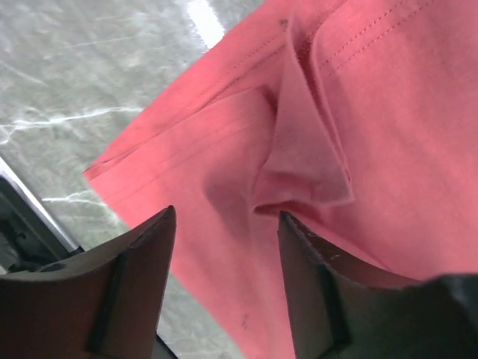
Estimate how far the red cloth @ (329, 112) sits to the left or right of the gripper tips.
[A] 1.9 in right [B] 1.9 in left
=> A
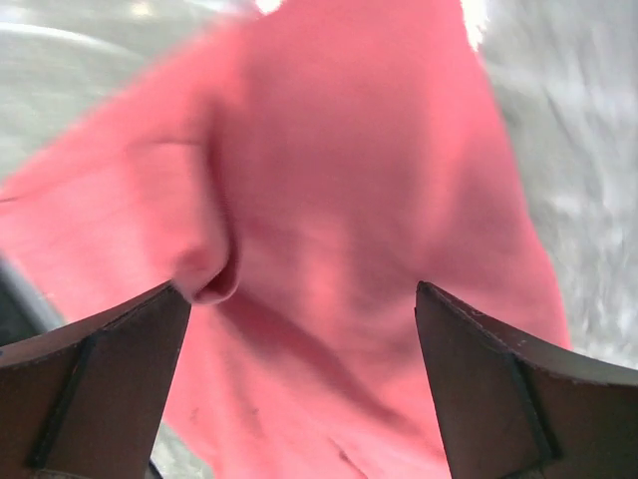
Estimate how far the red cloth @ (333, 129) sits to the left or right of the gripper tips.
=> 0.4 in right
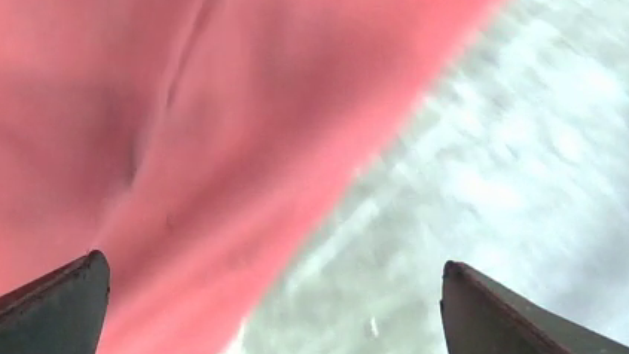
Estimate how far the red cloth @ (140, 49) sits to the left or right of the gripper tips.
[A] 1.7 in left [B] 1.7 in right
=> A
